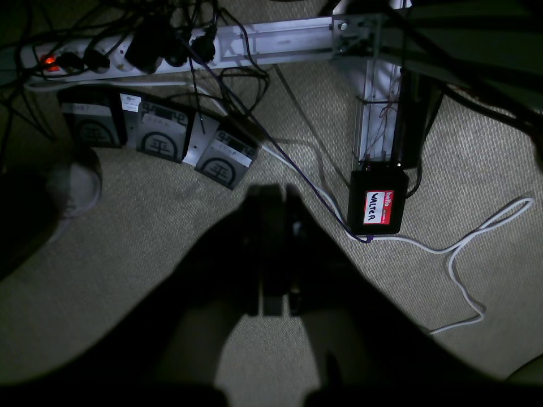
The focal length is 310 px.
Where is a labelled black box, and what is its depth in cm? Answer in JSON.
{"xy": [378, 203], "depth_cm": 55.5}
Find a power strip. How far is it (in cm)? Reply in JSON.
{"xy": [126, 53], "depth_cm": 41.2}
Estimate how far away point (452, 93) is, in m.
0.56
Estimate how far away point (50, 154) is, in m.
0.60
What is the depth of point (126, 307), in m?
0.82
